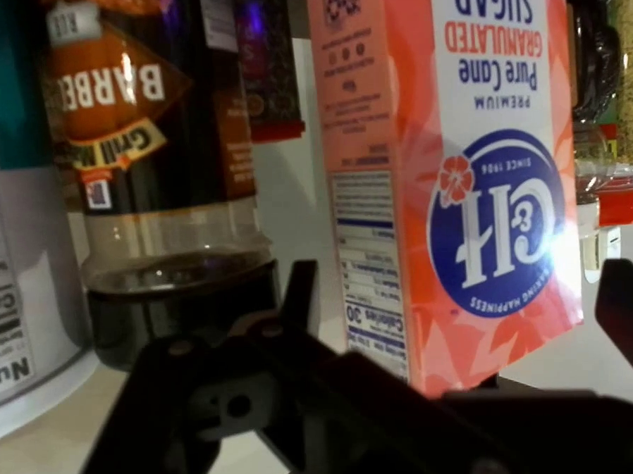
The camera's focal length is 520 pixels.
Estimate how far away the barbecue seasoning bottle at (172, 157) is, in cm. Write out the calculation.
Real span ≈ 4.6 cm
Endpoints: (76, 172), (250, 145)
Apparent span = √((250 - 76)² + (172 - 145)²) = 176 px
Distance = focal length × real span / apparent span = 520 × 4.6 / 176 = 13.6 cm
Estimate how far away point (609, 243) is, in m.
0.999
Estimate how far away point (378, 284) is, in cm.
16.1
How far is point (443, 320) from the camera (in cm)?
15.8
